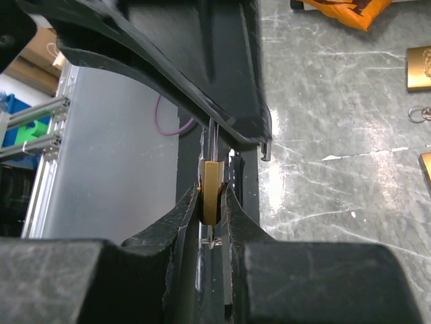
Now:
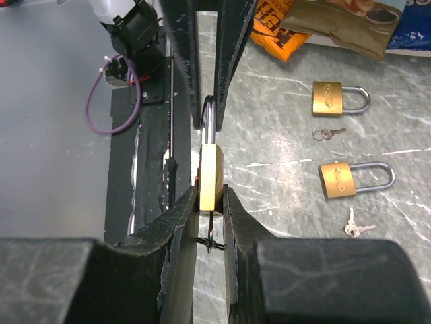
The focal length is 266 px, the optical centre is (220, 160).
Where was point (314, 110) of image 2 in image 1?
[409, 85]
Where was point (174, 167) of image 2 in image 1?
[240, 165]
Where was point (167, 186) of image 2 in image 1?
[233, 185]
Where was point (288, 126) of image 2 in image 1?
[373, 109]
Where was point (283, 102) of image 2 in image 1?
[365, 80]
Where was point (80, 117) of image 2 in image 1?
[151, 120]
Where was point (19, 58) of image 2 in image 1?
[104, 74]
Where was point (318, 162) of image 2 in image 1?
[419, 150]
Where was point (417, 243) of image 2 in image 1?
out of view
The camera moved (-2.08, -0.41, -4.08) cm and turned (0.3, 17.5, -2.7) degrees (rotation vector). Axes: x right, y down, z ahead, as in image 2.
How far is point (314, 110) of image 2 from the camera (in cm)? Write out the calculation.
In image 1: (409, 85)
Lens distortion: small
Corrected for the turn = (409, 85) rotated by (-0.3, -17.5, 2.7) degrees = (308, 103)
Disparity in y = 103 − 110 = -7 px, too small to triangulate
Depth ≈ 47.4 cm
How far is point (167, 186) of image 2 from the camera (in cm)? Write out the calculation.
In image 1: (233, 185)
Lens distortion: small
Corrected for the turn = (233, 185) rotated by (-0.3, -17.5, 2.7) degrees = (149, 186)
Disparity in x = 149 − 167 = -18 px
Pixels from centre = 149 − 220 = -71 px
Depth = (focal length × move right − pixels from centre × move ahead) / disparity = (266 × (-2.08) − (-71) × (-4.08)) / (-18) = (-553.28 − 289.68) / (-18) = -842.96 / (-18) = 46.8 cm
